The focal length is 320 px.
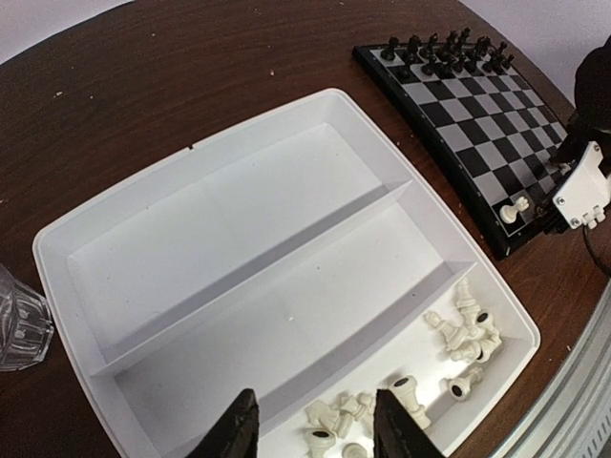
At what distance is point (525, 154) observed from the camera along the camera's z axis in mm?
307

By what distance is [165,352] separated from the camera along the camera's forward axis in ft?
0.623

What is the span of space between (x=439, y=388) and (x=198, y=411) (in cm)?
17.0

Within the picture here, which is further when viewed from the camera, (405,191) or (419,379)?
(405,191)

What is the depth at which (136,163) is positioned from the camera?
0.244 m

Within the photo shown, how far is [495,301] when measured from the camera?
216mm

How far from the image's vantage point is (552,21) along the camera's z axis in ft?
1.364

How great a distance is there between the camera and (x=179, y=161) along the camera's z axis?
210 millimetres

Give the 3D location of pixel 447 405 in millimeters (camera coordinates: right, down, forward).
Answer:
(98, 123, 200)

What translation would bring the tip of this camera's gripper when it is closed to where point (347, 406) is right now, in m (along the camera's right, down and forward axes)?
(0.020, 0.056, 0.094)

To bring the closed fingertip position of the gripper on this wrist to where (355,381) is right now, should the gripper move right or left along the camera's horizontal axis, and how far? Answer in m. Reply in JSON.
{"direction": "right", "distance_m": 0.027}

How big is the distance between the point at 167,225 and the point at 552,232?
33.0 centimetres

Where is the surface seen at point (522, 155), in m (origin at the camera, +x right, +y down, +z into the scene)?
(0.237, -0.094, 0.304)

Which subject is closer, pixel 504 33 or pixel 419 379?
pixel 419 379

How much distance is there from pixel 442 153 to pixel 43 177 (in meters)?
0.381

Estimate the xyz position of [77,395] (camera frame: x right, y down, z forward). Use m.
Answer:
(-0.168, 0.112, 0.167)

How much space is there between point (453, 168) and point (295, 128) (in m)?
0.151

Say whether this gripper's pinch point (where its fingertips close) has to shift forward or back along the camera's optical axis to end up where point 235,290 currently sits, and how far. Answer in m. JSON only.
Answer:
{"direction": "forward", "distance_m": 0.107}

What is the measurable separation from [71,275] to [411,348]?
10.28 inches

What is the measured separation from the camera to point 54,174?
0.744 feet

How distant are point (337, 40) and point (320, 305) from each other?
1.070 ft

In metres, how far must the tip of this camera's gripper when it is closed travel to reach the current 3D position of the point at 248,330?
0.121

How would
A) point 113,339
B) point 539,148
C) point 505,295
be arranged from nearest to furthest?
point 113,339
point 505,295
point 539,148

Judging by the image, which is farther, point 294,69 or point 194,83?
point 294,69

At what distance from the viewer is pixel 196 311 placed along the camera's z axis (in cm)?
18.8

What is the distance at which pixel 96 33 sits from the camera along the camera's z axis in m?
0.312

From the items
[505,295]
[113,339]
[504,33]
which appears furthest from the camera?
[504,33]
